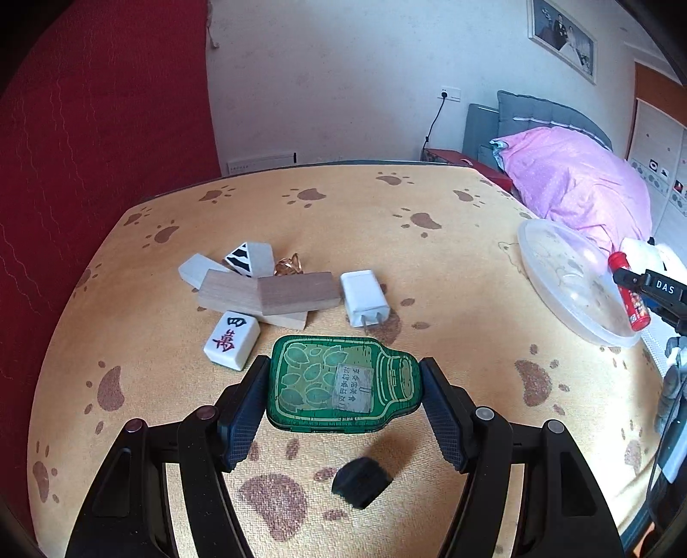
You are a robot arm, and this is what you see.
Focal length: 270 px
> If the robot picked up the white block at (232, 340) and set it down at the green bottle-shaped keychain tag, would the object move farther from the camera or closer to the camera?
Closer
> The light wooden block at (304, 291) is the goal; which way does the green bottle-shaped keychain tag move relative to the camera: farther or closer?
Farther
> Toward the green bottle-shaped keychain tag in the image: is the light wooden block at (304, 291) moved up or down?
Down
